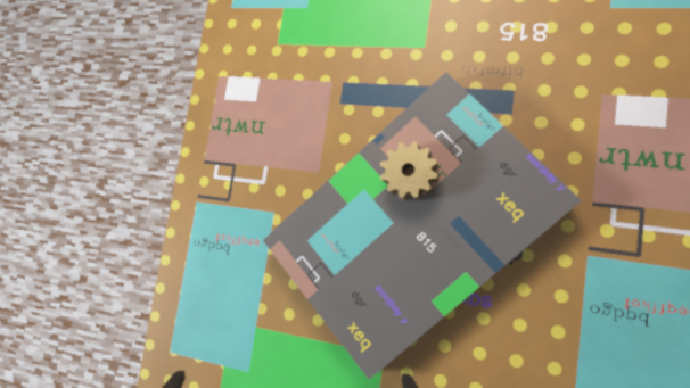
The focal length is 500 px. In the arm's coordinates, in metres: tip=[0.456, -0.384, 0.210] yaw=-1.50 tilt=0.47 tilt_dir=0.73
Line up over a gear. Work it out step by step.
Gear: at (404, 163)
Where the gripper would land: (379, 323)
Gap right in the picture ≈ 0.020 m
Gap up in the picture ≈ 0.107 m
Picture right, in the arm's axes = (cos(yaw), sin(yaw)) = (cos(-1.50), sin(-1.50)) = (0.071, -0.997)
Picture up, in the arm's axes = (-sin(yaw), cos(yaw)) = (0.997, 0.071)
Move = gap right × picture right + gap up × picture up = 0.020 × (0.071, -0.997) + 0.107 × (0.997, 0.071) = (0.108, -0.012) m
New position = tip + move = (0.456, -0.384) + (0.108, -0.012) = (0.564, -0.396) m
Length of the move = √(0.108² + (-0.012)²) = 0.109 m
Lined up already (within 0.02 m)? 0.109 ≥ 0.02, so no
